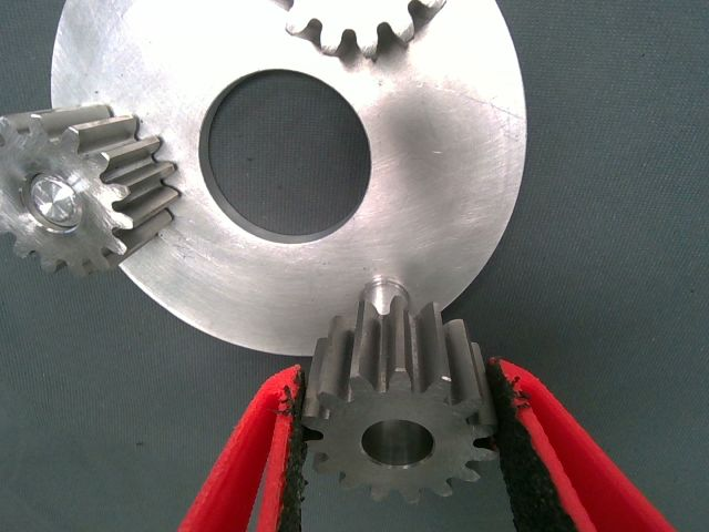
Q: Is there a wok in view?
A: no
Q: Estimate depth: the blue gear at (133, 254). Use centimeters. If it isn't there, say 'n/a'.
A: n/a
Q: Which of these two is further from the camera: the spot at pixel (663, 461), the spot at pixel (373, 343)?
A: My answer is the spot at pixel (663, 461).
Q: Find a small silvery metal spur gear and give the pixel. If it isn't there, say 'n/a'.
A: (396, 412)
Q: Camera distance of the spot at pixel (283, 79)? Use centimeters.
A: 11.3 centimeters from the camera.
